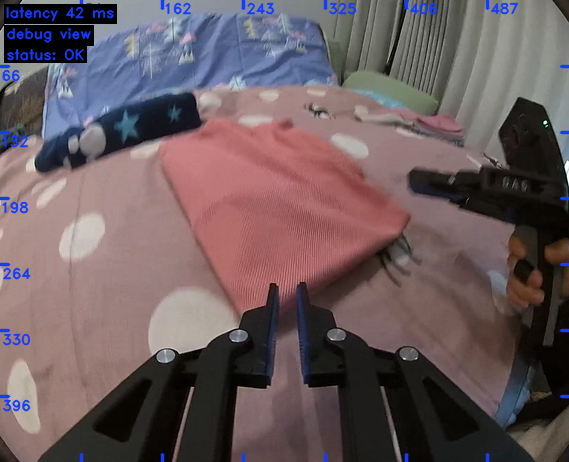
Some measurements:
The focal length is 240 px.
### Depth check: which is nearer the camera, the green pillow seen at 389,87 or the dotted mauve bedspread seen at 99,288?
That would be the dotted mauve bedspread.

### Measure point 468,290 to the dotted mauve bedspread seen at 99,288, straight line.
My estimate is 13.7 in.

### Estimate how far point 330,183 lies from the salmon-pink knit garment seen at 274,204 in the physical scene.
Best guess: 2.7 in.

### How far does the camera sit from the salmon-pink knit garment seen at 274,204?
Estimated at 7.4 in.

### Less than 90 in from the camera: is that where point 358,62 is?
yes

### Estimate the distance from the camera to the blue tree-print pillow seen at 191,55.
About 30.1 in from the camera.

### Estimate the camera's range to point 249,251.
Roughly 6.3 in from the viewpoint.

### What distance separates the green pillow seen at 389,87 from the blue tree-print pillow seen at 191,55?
roughly 37.7 in

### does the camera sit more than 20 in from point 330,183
no

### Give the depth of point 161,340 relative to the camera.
5.3 in from the camera.

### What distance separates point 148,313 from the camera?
The camera is 5.8 in from point 148,313.

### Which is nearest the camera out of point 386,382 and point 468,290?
point 386,382

